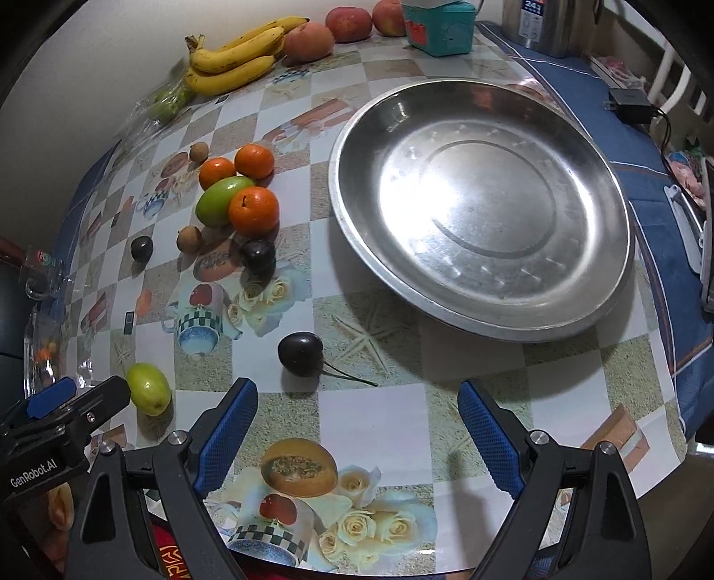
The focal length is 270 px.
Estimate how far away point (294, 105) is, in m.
0.244
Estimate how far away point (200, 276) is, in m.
0.210
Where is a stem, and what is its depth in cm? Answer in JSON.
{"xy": [350, 377], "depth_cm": 16.5}
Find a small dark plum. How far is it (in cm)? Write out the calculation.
Position in the image: (301, 349)
Opposite edges: (278, 354), (322, 354)
Span in the image = 322 - 278 = 44 px
True span ≈ 2.7 cm
Distance from the camera = focal length * true span / span in the image = 270 * 2.7 / 44 = 16.6 cm
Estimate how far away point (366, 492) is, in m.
0.135
